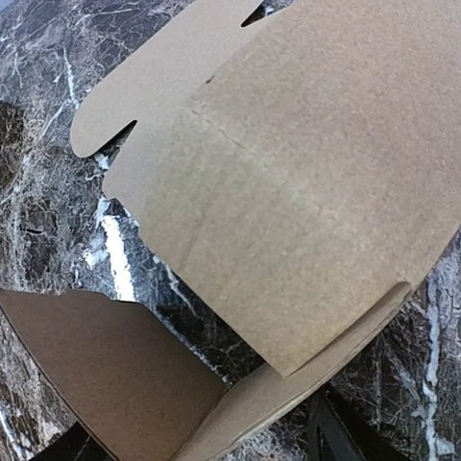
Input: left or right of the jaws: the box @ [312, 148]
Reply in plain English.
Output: Relative to the end effector, the box @ [312, 148] falls on the right.
